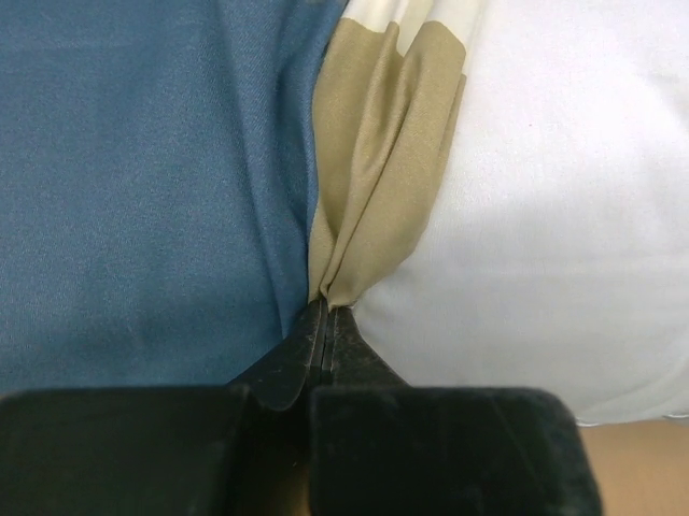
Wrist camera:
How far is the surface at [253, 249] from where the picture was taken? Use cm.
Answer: 15.1 centimetres
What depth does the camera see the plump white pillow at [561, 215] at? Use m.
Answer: 0.156 metres
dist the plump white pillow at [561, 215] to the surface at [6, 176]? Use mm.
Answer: 206 millimetres
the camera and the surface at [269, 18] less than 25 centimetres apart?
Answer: yes
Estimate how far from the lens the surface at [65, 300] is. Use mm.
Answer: 148 millimetres
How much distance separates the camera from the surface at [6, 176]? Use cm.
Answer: 15.3 centimetres
